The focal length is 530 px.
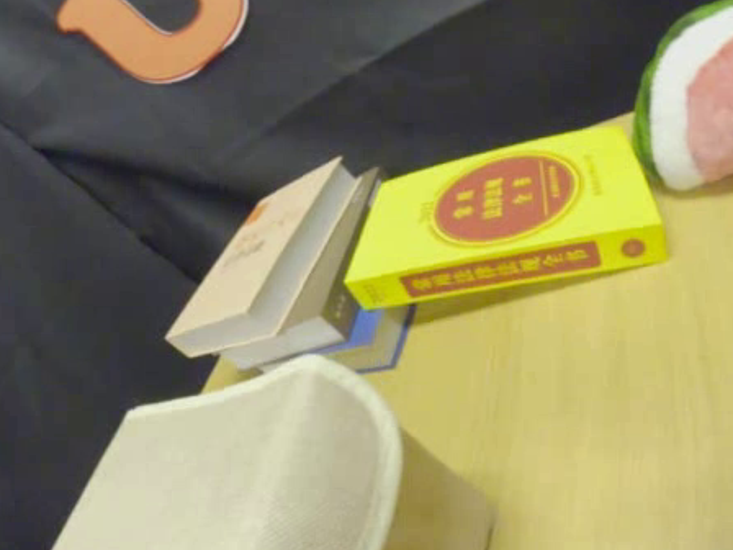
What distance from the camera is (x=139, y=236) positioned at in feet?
3.452

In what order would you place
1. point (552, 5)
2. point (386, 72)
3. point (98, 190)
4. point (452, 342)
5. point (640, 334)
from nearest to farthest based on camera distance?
point (640, 334)
point (452, 342)
point (552, 5)
point (386, 72)
point (98, 190)

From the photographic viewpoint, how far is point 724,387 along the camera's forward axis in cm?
24.4

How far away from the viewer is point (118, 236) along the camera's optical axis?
1014 mm

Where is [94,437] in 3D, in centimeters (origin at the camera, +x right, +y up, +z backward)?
(-54.2, -36.2, -90.5)

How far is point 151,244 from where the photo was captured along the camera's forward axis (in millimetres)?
1063

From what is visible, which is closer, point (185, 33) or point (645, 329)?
point (645, 329)

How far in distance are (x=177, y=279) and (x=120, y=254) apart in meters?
0.137

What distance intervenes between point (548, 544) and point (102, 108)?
1.027 metres

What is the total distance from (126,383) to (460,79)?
2.882 ft

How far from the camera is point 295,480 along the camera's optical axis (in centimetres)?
15.4

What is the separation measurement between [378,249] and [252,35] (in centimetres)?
50.1

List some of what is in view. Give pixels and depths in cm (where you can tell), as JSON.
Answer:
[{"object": "beige fabric storage box", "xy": [447, 539]}, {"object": "yellow book", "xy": [514, 220], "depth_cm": 40.6}, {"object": "wooden table", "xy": [671, 393], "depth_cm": 26.5}]

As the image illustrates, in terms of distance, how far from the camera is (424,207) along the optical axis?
0.486 meters

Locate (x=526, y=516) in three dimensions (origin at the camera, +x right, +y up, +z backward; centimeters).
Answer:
(9.5, -15.0, -25.8)

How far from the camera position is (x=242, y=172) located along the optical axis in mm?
887

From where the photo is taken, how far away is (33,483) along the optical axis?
2.666 feet
